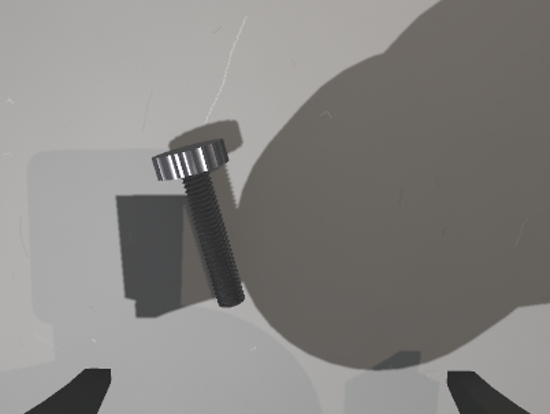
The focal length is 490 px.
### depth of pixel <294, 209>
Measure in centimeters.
That's 14.1 cm.

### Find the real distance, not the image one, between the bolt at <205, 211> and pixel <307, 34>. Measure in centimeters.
They're about 5.3 cm apart.

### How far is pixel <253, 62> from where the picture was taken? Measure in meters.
Pixel <253, 62> sits about 0.131 m away.

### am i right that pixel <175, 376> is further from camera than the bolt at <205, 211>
Yes.

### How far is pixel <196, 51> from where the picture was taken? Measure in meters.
Maybe 0.130 m.

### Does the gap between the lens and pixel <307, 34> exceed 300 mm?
No.

